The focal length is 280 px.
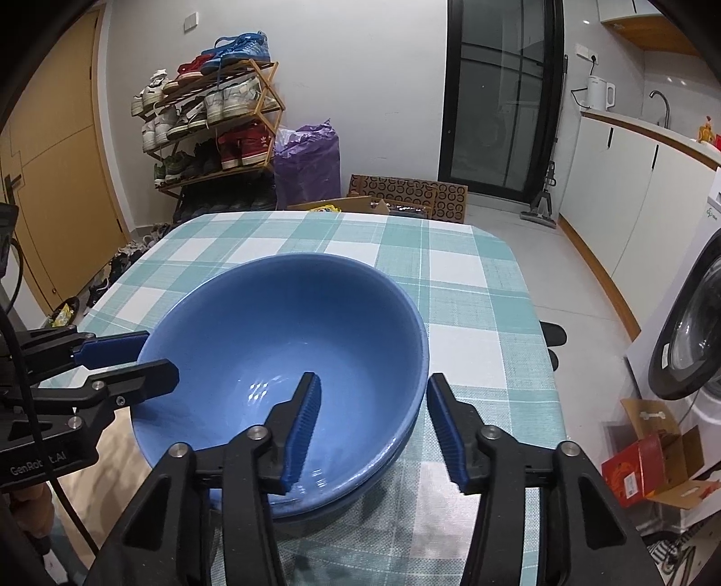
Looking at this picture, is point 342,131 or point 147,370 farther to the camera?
point 342,131

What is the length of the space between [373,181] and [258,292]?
3.335ft

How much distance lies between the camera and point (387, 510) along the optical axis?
0.515 feet

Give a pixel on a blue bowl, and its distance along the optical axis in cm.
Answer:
[280, 325], 20.8 cm

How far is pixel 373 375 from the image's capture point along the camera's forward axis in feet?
0.592

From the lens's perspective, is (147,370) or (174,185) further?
(174,185)

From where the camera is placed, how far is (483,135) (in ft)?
4.540

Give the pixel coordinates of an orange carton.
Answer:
(645, 455)

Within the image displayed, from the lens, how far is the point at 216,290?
0.594ft

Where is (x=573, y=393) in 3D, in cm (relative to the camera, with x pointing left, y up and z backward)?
(-63.6, -25.7, -68.3)

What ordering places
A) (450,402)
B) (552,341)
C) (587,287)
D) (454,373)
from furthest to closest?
(587,287) > (552,341) > (454,373) > (450,402)

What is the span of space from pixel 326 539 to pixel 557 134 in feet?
6.688

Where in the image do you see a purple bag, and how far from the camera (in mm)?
(307,162), 806 mm

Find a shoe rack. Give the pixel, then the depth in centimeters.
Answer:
(212,122), 70.9 centimeters

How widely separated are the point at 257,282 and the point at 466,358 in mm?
199

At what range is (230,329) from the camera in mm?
190

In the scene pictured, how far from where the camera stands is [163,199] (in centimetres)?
131.5

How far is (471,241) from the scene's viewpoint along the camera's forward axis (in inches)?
16.60

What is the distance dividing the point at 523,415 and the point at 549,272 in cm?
123.9

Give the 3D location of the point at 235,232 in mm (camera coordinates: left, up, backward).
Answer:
(255, 149, -453)

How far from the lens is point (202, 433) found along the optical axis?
0.468 ft
